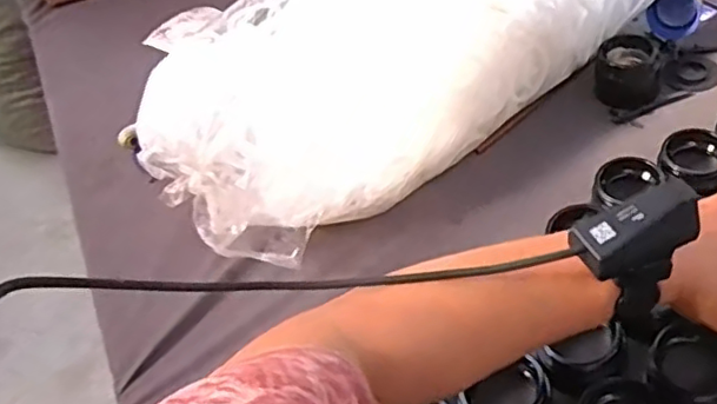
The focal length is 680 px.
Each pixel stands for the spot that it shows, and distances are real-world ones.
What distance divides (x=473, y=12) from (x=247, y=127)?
0.238m

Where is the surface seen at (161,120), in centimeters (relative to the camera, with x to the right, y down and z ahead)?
(-18.4, -8.1, 70.4)

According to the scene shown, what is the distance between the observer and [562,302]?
368 millimetres

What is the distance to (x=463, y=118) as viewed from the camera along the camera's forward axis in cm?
60.6

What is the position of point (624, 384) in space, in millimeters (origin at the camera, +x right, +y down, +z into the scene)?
(182, 125, 447)

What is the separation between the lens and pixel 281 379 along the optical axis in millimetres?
327

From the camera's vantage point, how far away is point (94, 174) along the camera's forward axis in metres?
0.859

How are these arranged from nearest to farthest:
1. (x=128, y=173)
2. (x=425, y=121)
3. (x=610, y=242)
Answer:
1. (x=610, y=242)
2. (x=425, y=121)
3. (x=128, y=173)

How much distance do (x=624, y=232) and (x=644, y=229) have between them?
0.011m

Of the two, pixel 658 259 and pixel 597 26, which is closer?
pixel 658 259

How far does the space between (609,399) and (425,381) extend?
0.156 meters

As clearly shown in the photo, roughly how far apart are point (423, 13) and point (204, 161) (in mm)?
248

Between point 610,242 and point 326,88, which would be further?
point 326,88

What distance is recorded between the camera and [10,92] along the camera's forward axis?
222.9cm

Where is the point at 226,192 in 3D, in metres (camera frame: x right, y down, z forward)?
(-0.112, -0.010, 0.641)

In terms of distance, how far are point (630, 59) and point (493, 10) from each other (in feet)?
0.569

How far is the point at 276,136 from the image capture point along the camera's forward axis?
2.133ft

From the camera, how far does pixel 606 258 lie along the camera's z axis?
33.9cm

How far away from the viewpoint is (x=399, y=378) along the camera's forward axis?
36.0cm

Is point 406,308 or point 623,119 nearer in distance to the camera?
point 406,308

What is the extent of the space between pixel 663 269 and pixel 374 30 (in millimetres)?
370

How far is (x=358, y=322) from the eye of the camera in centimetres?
36.5

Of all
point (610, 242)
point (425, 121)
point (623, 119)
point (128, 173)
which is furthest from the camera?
point (128, 173)
